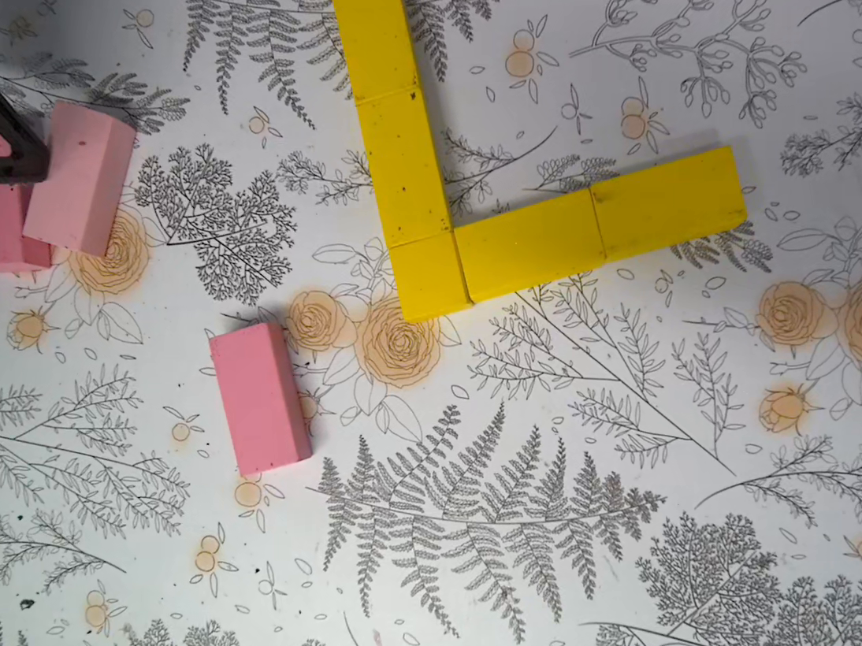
Query: I'm about to grab the pink block at (249, 353). How wide is it (inches)?
Result: 1.3
Query: What's the camera's distance to the pink block at (249, 353) (inches)?
Result: 9.4
